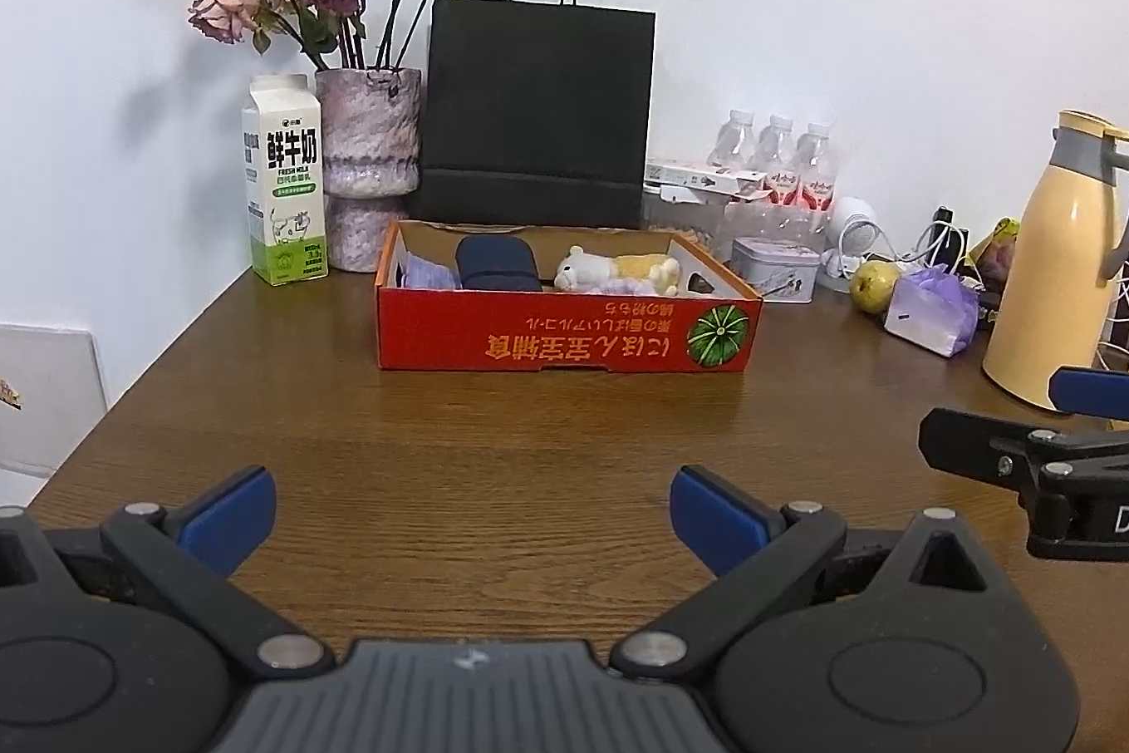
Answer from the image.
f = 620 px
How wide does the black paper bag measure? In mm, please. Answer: That'd be about 248 millimeters.
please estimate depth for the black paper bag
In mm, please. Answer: Depth: 665 millimeters.
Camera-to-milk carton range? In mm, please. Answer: I'd say 616 millimeters.
